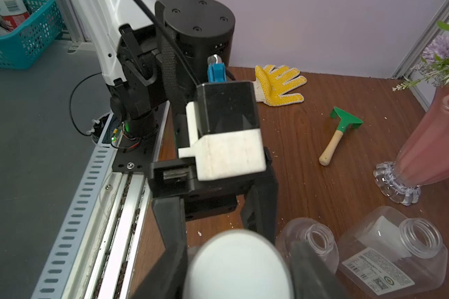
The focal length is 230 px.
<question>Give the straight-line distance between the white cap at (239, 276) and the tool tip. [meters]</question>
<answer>Roughly 0.020 m.</answer>
